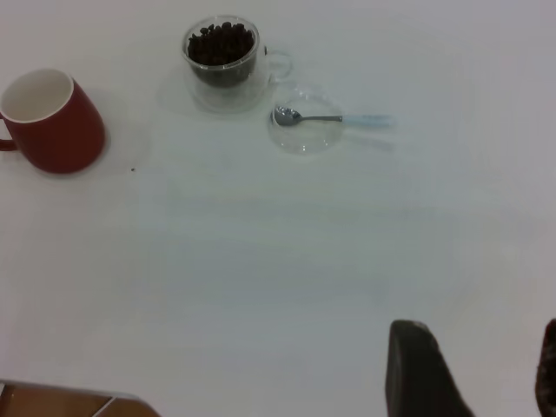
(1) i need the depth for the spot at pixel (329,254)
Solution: 51.8cm.
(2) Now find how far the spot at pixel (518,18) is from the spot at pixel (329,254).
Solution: 40.7cm.
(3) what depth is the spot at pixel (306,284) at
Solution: 50.3cm.
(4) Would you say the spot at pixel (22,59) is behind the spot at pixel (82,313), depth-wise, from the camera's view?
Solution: Yes.
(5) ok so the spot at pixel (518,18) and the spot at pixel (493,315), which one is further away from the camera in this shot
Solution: The spot at pixel (518,18).
